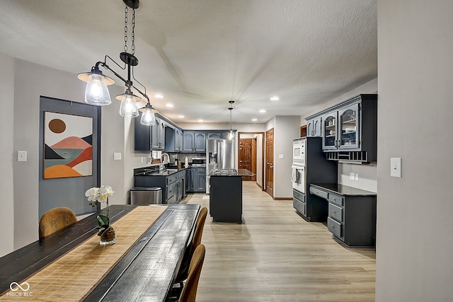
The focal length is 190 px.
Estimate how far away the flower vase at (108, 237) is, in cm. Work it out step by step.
Edge pixels: (109, 226), (109, 245)
True span ≈ 12.5 cm
Span in the image = 245 − 226 = 19 px
Depth = focal length × true span ÷ span in the image = 190 × 12.5 ÷ 19 = 125.0 cm
